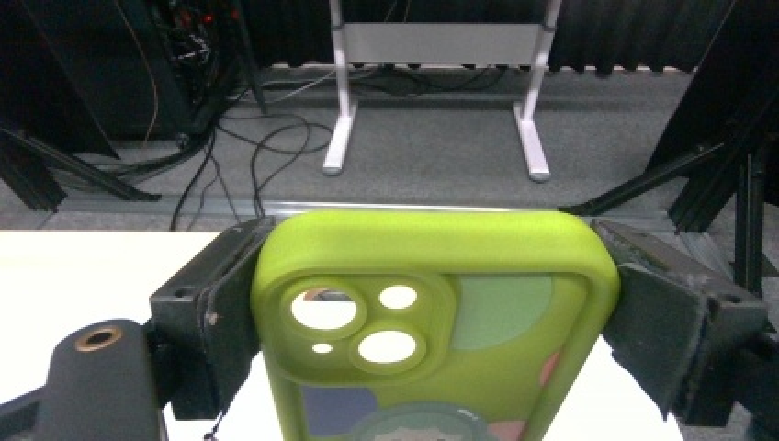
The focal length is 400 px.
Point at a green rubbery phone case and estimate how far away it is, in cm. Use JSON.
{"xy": [430, 313], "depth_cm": 7.8}
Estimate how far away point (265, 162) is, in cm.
153.0
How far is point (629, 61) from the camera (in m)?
1.967
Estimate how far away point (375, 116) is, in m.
1.749
